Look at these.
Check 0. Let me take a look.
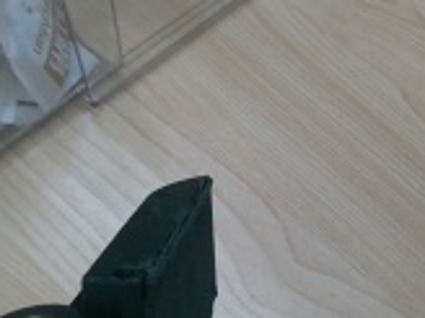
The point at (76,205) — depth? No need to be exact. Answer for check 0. About 10 in from the camera.
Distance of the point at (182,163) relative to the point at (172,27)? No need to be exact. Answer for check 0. Estimated: 3 in.
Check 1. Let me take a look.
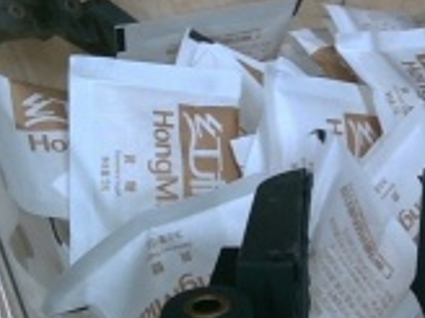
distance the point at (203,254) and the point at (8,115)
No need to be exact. Straight line: 3 in.
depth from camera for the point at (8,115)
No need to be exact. Around 7 in.
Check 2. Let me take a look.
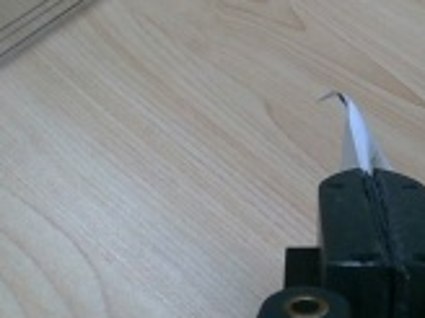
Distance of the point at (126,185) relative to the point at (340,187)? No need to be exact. Close to 5 in.
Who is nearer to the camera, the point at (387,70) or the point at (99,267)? Should be the point at (99,267).
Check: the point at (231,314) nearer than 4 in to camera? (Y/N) N.
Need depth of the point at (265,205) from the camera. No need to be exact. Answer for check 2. The camera is 9 in from the point at (265,205).
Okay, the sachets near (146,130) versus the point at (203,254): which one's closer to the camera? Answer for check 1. It's the point at (203,254).
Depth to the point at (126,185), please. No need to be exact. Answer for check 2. Approximately 9 in.
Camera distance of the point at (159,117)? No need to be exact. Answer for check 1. It's 7 in away.
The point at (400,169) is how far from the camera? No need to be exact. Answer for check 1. Its depth is about 7 in.
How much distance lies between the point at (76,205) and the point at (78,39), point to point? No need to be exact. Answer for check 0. roughly 3 in
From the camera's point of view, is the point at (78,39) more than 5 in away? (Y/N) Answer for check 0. Y.
